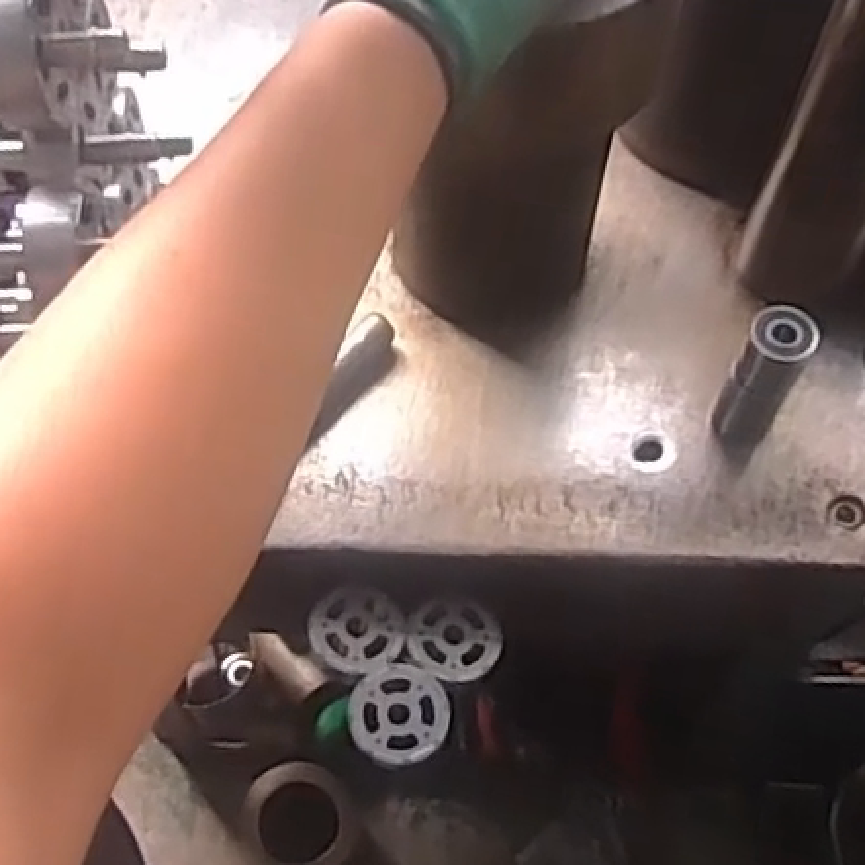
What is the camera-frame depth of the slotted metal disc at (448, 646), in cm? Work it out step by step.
Edges: (405, 642), (504, 642)
Real span across the line of sight ≈ 5.4 cm
Span in the image = 504 − 405 = 99 px
Focal length ≈ 1100 px
Depth = focal length × real span ÷ span in the image = 1100 × 5.4 ÷ 99 = 60.0 cm
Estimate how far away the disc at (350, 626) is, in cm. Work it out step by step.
Edges: (307, 632), (406, 632)
Real span across the line of sight ≈ 5.4 cm
Span in the image = 406 − 307 = 99 px
Depth = focal length × real span ÷ span in the image = 1100 × 5.4 ÷ 99 = 60.0 cm
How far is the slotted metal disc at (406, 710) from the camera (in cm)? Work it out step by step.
Edges: (397, 662), (397, 770)
Real span across the line of sight ≈ 5.7 cm
Span in the image = 770 − 662 = 108 px
Depth = focal length × real span ÷ span in the image = 1100 × 5.7 ÷ 108 = 58.1 cm
